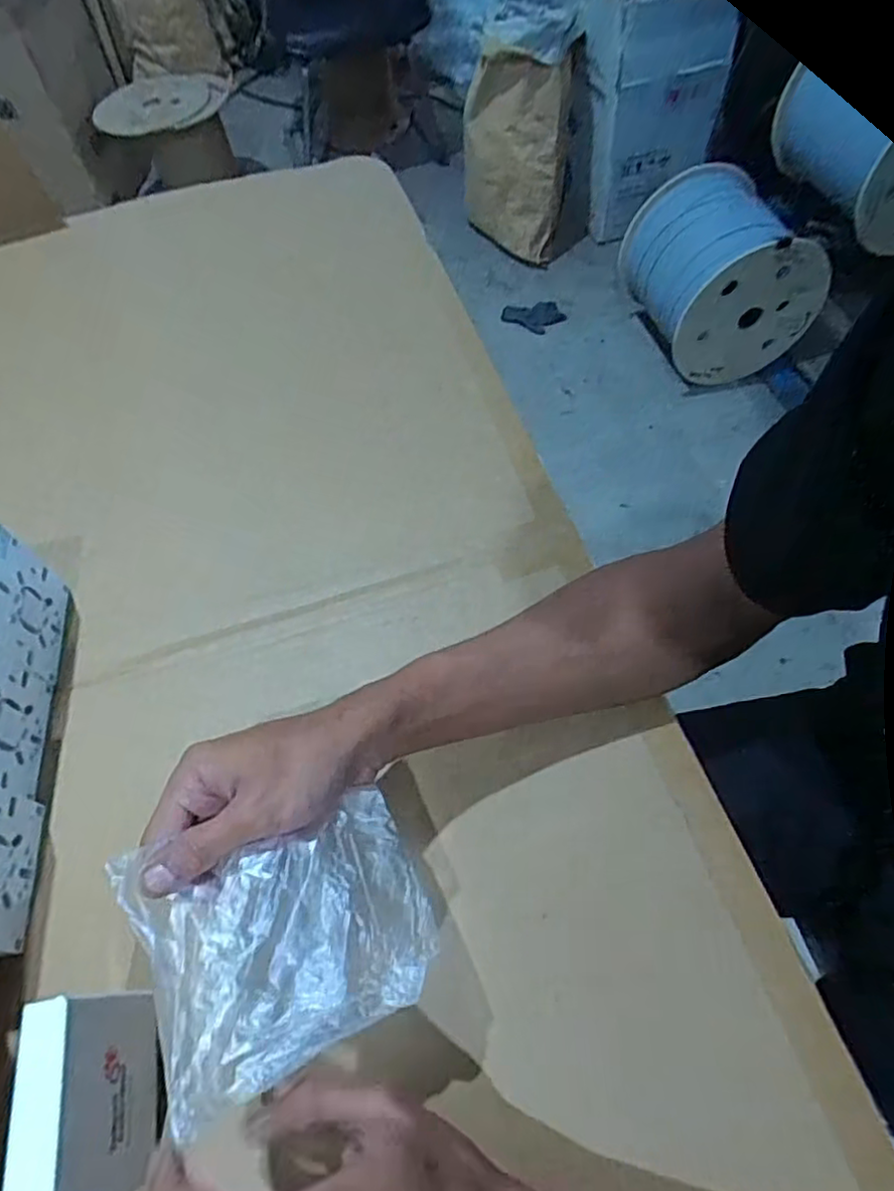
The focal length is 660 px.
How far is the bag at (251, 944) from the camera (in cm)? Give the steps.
Edge pixels: (154, 1000), (438, 921)
True span ≈ 13.9 cm
Span in the image = √((438 - 154)² + (1000 - 921)²) = 295 px
Depth = focal length × true span / span in the image = 660 × 13.9 / 295 = 31.1 cm
